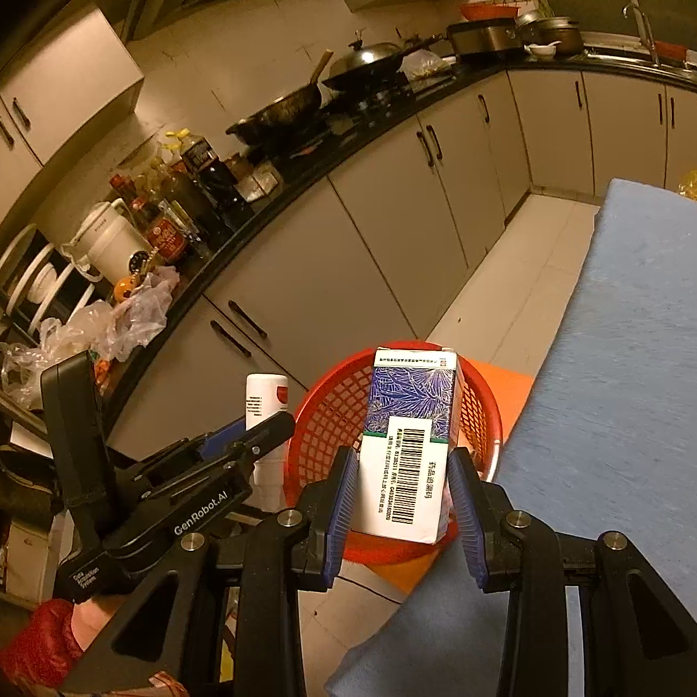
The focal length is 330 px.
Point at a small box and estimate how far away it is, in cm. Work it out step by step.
Location: (416, 388)
Opposite edges: (397, 538), (420, 350)
Size in the image = √((420 - 397)² + (538 - 350)²) = 189 px
Physical size ≈ 7.2 cm
Depth = focal length × physical size / size in the image = 330 × 7.2 / 189 = 12.6 cm
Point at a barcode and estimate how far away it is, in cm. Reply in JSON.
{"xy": [413, 436], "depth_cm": 11.9}
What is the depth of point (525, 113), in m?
1.122
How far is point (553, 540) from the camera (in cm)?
6.5
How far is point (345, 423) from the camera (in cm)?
37.7
